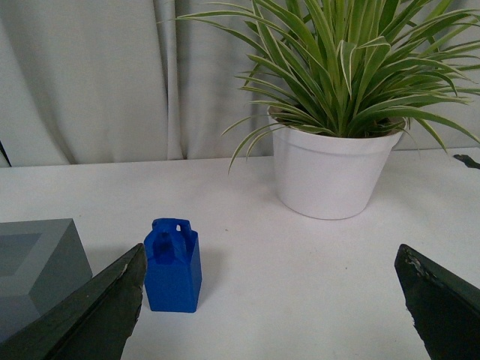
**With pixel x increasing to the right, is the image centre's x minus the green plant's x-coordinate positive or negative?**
Negative.

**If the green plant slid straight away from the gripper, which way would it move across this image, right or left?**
Right.

